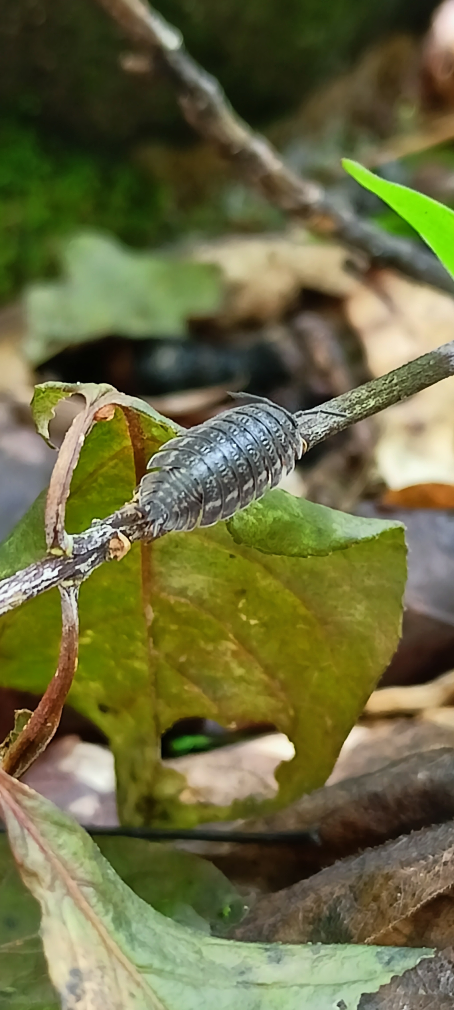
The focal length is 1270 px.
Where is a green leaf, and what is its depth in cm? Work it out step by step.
Location: (117, 295)
Endpoints: (28, 309), (220, 279)
Span in the image = sqrt((220 - 28)^2 + (309 - 279)^2) = 194 px
Physical span ≈ 3.2 cm
Distance from the camera = focal length * physical span / span in the image = 1270 * 3.2 / 194 = 20.9 cm
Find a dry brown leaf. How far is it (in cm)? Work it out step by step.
Location: (275, 273)
Endpoints: (197, 260), (346, 269)
Span in the image = sqrt((346 - 197)^2 + (269 - 260)^2) = 149 px
Physical span ≈ 2.6 cm
Distance from the camera = focal length * physical span / span in the image = 1270 * 2.6 / 149 = 22.2 cm
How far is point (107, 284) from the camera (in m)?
0.214
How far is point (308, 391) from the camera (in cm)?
19.9
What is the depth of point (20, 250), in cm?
22.0
